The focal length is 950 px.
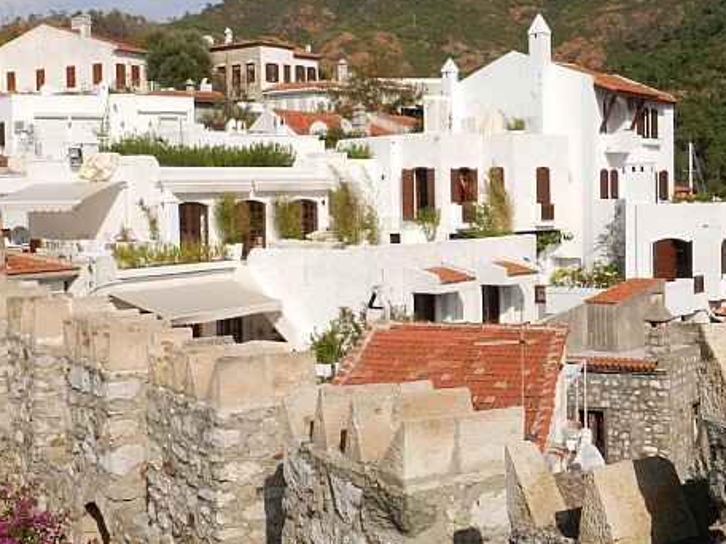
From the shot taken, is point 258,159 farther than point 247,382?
Yes

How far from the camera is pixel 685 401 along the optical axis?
18.0 meters

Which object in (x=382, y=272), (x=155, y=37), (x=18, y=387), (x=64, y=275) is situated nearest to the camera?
(x=18, y=387)

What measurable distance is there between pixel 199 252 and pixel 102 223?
3649 mm

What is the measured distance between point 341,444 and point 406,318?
20638mm

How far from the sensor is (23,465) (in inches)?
403

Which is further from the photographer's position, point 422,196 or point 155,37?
point 155,37

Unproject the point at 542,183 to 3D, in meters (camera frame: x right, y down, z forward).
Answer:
(6.14, -3.03, 32.35)

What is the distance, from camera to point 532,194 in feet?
106

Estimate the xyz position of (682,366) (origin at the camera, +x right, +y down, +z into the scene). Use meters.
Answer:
(5.90, 1.75, 17.53)

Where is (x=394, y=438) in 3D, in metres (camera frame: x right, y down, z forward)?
(0.14, 0.73, 4.27)

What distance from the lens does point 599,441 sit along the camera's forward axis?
17859 mm

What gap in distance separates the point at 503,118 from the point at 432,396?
29.6 meters

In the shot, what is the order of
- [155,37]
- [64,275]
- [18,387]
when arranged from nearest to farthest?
1. [18,387]
2. [64,275]
3. [155,37]

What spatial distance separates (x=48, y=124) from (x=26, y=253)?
589 inches

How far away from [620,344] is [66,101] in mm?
27308

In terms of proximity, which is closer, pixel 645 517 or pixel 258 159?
pixel 645 517

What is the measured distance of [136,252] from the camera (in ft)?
79.8

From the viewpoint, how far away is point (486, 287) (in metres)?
28.5

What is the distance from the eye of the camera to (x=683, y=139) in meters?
57.9

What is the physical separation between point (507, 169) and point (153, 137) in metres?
11.8

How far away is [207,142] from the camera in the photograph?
32428 mm

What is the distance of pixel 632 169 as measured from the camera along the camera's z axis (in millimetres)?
33034
